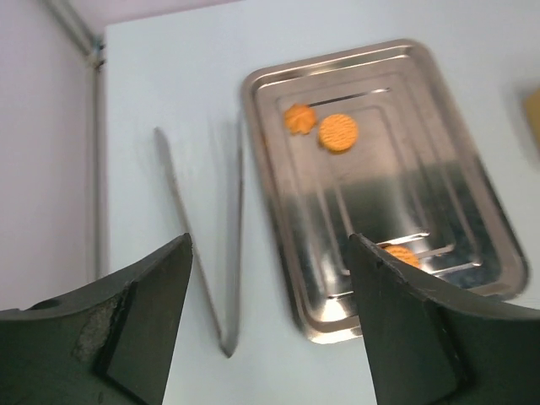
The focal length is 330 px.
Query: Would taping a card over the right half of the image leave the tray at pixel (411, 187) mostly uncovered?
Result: no
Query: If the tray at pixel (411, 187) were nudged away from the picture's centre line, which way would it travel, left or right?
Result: right
